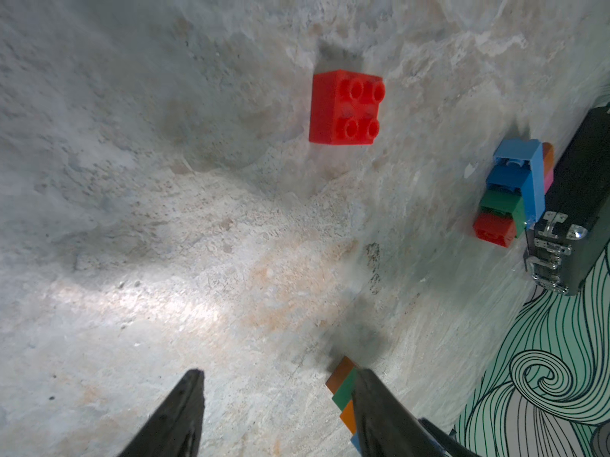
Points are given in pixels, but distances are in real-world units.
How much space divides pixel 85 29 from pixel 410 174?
209mm

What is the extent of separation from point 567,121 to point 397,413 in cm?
49.7

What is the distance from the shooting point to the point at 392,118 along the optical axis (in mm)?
184

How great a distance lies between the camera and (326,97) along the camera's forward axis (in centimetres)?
13.2

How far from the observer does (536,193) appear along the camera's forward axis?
314mm

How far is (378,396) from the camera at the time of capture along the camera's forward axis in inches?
3.09

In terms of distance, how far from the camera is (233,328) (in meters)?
0.154

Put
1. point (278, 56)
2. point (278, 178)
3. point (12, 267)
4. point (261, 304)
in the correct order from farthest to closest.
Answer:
1. point (261, 304)
2. point (278, 178)
3. point (278, 56)
4. point (12, 267)

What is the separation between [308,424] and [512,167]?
1.054 feet

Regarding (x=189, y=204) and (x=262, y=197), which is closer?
(x=189, y=204)

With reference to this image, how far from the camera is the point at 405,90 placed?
0.182 meters

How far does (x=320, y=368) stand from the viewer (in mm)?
228

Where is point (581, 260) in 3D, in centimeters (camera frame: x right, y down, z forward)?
(44.1, 4.9, 46.2)

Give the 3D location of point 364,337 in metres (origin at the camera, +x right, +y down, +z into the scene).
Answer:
(0.056, 0.100, 0.256)

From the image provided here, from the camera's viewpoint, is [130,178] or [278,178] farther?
[278,178]

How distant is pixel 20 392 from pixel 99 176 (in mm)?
94

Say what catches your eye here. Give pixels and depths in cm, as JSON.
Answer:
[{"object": "red brick", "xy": [345, 108], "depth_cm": 13.2}]

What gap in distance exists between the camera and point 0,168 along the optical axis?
2.94 inches
